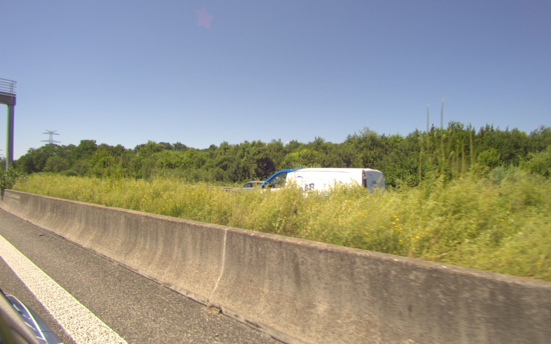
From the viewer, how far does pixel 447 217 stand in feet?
10.0

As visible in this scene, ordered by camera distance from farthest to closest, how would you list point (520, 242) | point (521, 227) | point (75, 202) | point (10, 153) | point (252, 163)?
point (252, 163), point (10, 153), point (75, 202), point (521, 227), point (520, 242)

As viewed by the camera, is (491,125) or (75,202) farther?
(491,125)

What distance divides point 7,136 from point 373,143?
181 ft

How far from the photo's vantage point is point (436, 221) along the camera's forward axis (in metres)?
2.71

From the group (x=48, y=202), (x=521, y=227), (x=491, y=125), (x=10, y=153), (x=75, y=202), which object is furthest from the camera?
(x=491, y=125)

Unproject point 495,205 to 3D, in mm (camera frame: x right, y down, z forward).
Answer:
(2066, 303, 2846)

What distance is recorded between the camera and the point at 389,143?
5885cm

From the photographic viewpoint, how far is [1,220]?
957 cm

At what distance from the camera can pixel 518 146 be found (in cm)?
4614

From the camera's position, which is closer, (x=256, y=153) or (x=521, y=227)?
(x=521, y=227)

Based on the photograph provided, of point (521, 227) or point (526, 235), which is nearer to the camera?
point (526, 235)

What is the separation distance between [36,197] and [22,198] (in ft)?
6.85

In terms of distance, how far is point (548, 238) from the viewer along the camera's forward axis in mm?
2263

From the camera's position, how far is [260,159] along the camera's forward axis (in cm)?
7743

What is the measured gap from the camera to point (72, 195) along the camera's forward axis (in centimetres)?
842

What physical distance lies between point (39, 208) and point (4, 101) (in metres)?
19.3

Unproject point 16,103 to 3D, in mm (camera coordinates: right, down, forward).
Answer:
(-19855, -5089, 22416)

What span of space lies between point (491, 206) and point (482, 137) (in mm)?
60326

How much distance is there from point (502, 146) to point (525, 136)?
10.8 feet

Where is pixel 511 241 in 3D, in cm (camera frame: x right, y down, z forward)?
(192, 55, 248)

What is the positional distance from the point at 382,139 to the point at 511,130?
67.8ft

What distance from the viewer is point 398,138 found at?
60.2 meters
